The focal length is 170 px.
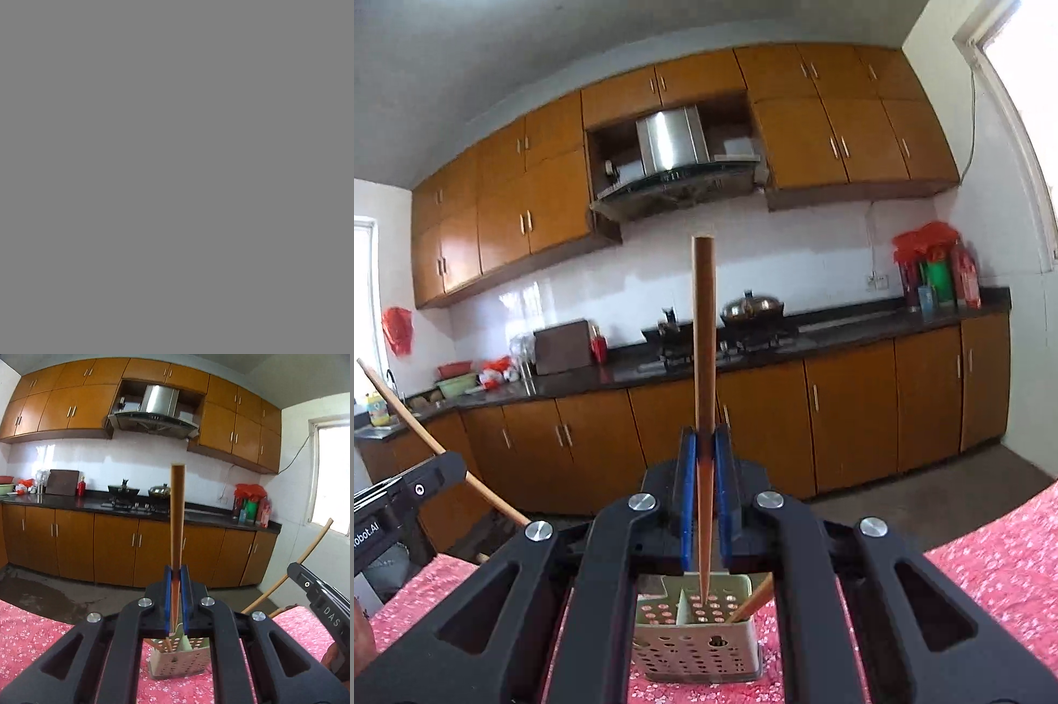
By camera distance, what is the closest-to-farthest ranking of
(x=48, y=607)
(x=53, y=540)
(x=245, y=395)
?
(x=48, y=607) < (x=53, y=540) < (x=245, y=395)

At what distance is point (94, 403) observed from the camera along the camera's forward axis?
44.59 inches

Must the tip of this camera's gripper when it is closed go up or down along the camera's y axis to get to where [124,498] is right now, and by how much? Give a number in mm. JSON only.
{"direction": "up", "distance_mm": 324}

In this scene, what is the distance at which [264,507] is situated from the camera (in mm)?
1774

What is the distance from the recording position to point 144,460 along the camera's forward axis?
1.77m

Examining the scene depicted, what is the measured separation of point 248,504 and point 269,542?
1.835 ft

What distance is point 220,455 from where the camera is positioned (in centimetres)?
172.8

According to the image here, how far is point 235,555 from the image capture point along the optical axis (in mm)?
1648

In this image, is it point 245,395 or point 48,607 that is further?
point 245,395

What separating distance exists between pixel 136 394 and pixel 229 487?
1.71 m

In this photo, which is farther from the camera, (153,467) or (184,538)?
(153,467)

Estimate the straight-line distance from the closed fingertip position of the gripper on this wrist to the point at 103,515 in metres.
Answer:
1.30

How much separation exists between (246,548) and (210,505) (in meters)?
0.73

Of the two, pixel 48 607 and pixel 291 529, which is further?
pixel 291 529

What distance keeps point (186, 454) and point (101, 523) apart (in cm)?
126.7

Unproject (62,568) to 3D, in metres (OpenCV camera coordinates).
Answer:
(-1.096, 0.381, 1.303)

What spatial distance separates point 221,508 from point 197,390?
4.935ft

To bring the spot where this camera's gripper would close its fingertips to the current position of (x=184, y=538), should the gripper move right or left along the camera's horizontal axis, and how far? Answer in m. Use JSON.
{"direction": "right", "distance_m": 0.087}

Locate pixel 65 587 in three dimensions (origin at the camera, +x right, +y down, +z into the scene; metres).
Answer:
(-1.057, 0.562, 1.276)

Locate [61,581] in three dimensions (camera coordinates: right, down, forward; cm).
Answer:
(-115.5, 53.3, 132.3)

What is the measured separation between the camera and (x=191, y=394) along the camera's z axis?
1394 mm

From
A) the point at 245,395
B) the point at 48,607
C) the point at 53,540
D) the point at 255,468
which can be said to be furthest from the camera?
the point at 255,468

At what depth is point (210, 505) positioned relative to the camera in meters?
2.07

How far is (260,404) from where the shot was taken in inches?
57.08

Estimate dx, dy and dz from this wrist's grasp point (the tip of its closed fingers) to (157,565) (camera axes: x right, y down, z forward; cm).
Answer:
(-16.3, 30.3, 136.6)

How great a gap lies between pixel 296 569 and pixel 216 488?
6.573 ft

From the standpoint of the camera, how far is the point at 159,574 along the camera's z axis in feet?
5.02
